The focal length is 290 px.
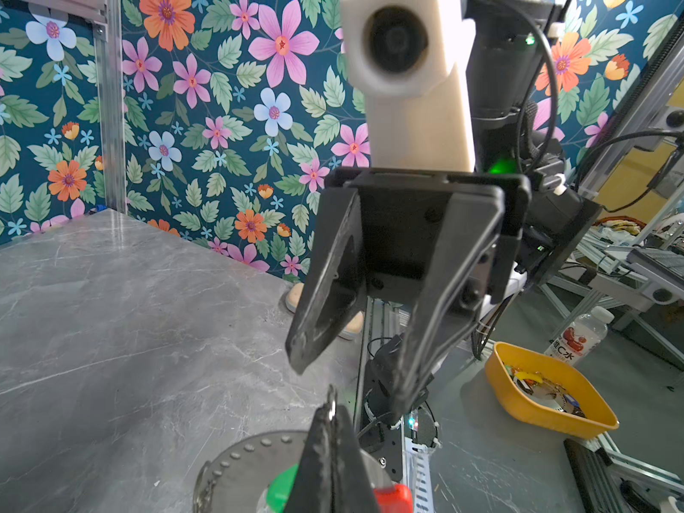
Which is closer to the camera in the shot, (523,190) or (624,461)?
(523,190)

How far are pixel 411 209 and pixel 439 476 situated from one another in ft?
1.57

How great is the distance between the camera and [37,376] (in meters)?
0.37

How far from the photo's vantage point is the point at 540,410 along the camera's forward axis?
0.56 metres

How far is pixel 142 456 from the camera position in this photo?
343mm

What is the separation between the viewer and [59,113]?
56.9cm

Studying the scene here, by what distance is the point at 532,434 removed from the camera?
1.905 feet

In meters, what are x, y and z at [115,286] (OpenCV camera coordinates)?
(-0.431, 0.053, 0.530)

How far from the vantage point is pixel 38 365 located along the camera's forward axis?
1.249 ft

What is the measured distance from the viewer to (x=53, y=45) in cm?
52.3

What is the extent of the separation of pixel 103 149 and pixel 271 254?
46.7cm

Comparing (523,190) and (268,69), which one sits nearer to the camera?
(523,190)

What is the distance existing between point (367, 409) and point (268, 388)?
16.9cm

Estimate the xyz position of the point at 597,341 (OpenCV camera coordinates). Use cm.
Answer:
(61.3, 19.1, 70.6)

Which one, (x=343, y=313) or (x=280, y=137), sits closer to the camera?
(x=343, y=313)

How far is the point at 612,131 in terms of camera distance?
53.7 cm

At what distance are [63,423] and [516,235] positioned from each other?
1.698 feet
